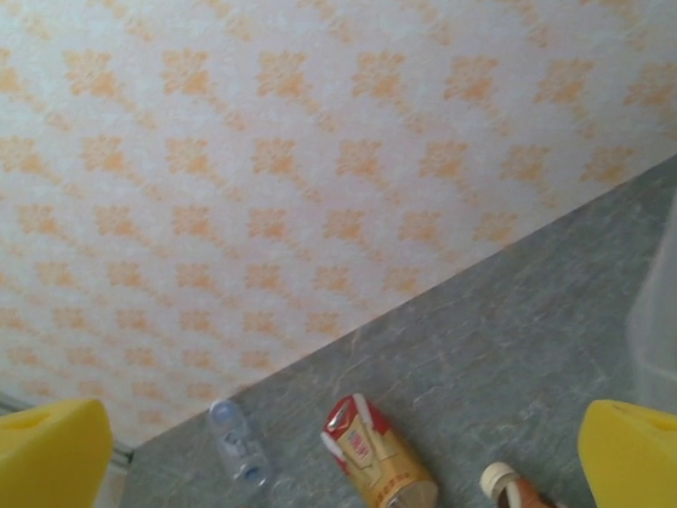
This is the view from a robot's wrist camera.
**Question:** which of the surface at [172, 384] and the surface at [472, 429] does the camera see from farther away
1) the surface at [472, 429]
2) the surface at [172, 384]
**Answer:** 2

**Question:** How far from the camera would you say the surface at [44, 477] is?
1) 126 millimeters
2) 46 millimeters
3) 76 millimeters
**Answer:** 3

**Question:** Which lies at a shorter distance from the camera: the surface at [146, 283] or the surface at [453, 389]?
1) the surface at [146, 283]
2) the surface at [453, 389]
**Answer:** 2

